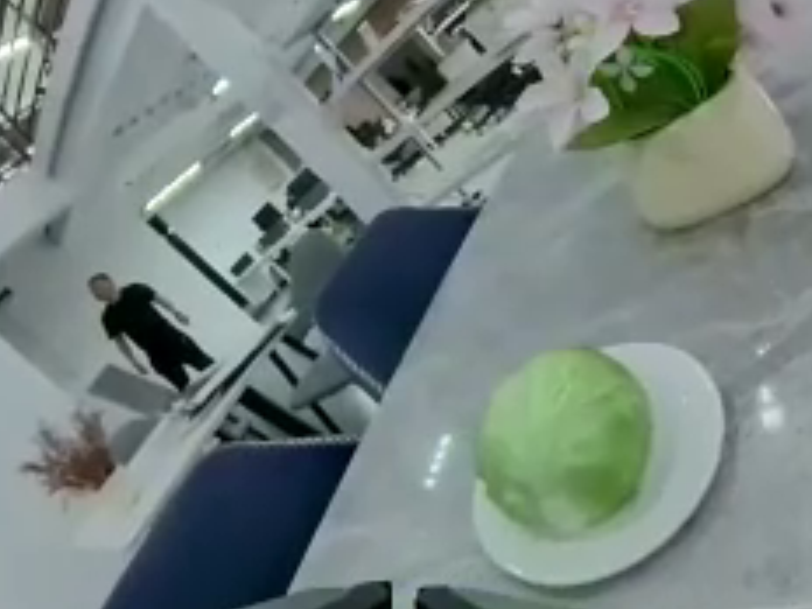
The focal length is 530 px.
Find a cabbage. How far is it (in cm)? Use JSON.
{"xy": [565, 418], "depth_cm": 23.7}
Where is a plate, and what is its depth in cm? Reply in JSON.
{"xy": [684, 393], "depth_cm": 26.2}
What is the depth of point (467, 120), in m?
3.580
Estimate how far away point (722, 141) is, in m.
0.307
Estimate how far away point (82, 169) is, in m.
3.877
